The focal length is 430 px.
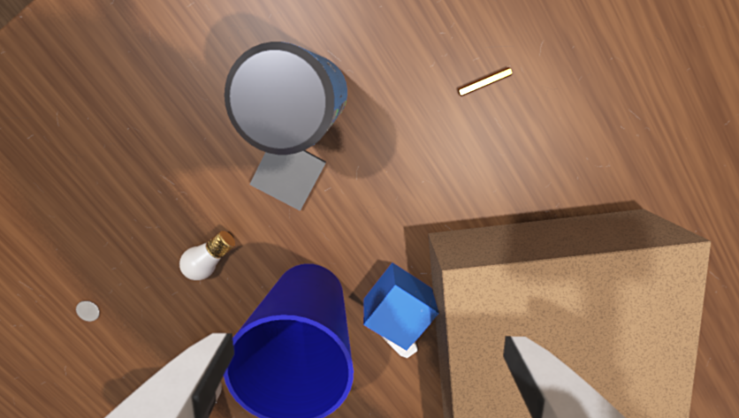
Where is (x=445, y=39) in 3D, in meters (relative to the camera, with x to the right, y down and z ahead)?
(0.056, -0.127, 0.319)

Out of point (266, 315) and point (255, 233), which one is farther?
point (255, 233)

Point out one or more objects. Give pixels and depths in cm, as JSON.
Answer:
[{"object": "cup", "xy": [294, 351], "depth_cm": 35.2}, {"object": "box", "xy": [574, 307], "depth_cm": 30.1}, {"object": "tile", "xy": [288, 176], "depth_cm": 34.2}, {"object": "cube", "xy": [399, 307], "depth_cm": 33.6}, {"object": "coin", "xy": [87, 310], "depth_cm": 38.4}, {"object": "can", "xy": [284, 97], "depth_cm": 20.1}]

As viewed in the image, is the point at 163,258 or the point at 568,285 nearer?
the point at 568,285

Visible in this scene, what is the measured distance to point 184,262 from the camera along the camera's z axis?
344mm

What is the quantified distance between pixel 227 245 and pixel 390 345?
0.553 ft

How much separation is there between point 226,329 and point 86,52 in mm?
252

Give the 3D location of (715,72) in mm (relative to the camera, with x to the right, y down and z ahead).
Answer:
(264, -105, 326)

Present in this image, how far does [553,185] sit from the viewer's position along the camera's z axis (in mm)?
352

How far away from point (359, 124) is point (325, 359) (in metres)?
0.19

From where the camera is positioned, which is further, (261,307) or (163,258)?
(163,258)

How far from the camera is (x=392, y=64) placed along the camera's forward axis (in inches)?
12.75

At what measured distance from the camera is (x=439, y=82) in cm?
32.8

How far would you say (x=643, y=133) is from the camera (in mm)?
339

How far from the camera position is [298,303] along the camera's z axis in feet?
0.94

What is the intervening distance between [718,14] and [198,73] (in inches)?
15.32

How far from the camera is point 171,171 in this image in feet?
1.14

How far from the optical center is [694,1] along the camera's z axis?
1.020 ft
